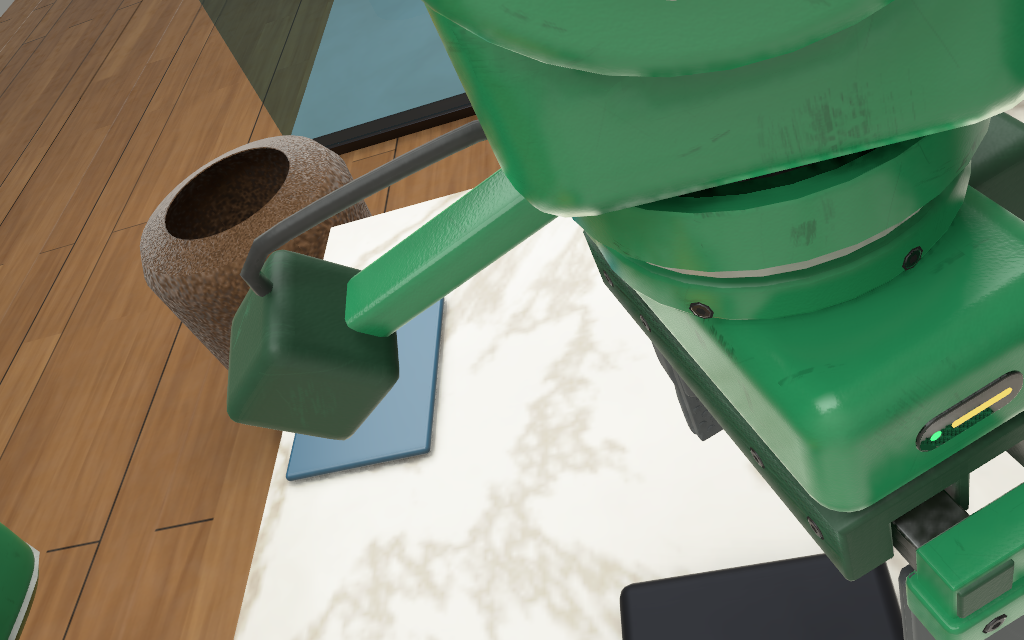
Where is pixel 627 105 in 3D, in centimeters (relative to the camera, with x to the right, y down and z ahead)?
(1.4, -2.5, 10.8)

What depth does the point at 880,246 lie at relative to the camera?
0.135 metres

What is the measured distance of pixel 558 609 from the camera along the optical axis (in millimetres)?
434

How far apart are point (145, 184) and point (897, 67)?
9.857ft

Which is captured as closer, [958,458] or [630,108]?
[630,108]

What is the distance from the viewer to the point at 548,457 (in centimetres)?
49.8

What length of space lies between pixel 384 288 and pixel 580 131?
0.182ft

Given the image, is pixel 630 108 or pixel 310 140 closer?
pixel 630 108

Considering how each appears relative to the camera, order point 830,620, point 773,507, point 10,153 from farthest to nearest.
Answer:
point 10,153, point 773,507, point 830,620

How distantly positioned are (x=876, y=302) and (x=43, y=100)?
13.412ft

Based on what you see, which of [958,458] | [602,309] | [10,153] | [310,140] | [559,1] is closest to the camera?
[559,1]

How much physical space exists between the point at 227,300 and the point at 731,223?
4.744 ft

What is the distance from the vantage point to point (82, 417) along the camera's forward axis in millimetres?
2133

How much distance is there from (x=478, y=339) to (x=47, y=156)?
3.177 m

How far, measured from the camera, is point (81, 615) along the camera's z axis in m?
1.714

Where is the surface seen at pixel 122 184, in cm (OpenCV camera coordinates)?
(-122.3, -42.5, 289.6)

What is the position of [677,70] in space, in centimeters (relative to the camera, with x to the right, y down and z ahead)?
(1.7, -2.6, 9.6)

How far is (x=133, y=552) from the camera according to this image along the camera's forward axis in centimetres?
178.0

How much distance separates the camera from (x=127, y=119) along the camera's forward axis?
3.236m

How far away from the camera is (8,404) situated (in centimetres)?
227.2

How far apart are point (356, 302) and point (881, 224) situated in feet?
0.275

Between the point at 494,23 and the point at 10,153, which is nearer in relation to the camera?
the point at 494,23

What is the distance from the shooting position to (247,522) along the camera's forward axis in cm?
173.4
